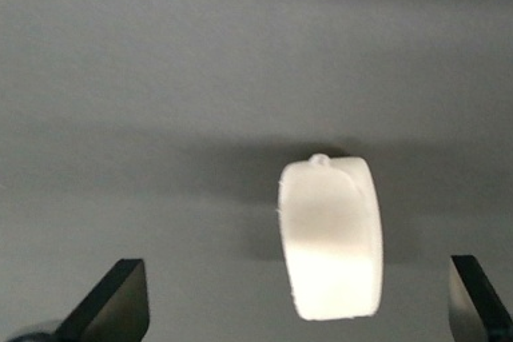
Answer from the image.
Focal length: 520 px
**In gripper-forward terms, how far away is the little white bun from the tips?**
Approx. 3 centimetres.

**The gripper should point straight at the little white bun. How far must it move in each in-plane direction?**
Right 1 centimetre / up 0 centimetres.

